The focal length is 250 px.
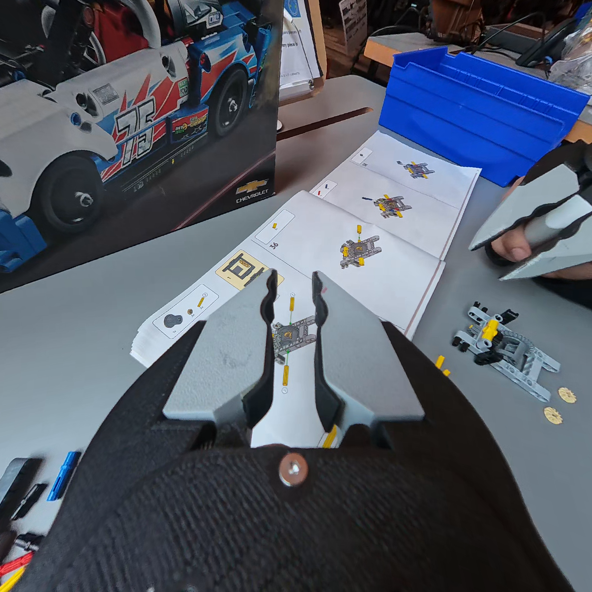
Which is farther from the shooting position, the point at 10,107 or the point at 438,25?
the point at 438,25

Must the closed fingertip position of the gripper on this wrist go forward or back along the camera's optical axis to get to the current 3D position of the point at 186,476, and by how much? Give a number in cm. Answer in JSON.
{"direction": "back", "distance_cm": 10.4}

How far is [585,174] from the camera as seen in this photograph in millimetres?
193

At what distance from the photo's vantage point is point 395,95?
0.452 meters

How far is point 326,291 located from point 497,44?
1162mm

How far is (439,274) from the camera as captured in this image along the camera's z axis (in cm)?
26.3

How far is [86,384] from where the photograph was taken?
18.0 centimetres

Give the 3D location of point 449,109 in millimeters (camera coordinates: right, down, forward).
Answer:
(252, -306, 408)

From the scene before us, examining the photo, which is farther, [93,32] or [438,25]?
[438,25]

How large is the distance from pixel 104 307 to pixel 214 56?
0.726 feet

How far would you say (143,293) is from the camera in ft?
0.744

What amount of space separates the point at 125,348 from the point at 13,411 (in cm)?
7.1

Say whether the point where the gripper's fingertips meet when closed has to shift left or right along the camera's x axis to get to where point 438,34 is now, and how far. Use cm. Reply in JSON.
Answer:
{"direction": "right", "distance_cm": 37.2}

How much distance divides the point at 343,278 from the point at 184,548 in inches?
9.30

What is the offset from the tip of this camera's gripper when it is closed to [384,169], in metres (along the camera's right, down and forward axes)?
(0.144, -0.190, 0.250)

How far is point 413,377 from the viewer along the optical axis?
7.3 cm

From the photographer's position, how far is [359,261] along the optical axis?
10.78 inches

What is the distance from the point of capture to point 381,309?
0.790 feet

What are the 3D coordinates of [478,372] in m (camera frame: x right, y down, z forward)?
(0.165, 0.069, 0.224)

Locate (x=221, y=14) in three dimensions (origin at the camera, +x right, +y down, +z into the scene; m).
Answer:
(-0.053, -0.201, 0.177)

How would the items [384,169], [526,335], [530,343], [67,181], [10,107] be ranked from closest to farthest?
[10,107], [67,181], [530,343], [526,335], [384,169]

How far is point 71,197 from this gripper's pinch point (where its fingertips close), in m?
0.193

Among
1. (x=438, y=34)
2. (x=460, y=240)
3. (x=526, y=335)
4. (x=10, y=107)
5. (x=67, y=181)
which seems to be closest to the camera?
(x=10, y=107)

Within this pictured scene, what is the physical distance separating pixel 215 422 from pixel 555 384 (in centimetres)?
30.8

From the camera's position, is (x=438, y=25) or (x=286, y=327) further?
(x=438, y=25)

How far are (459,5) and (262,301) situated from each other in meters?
1.187

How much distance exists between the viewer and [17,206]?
179 mm
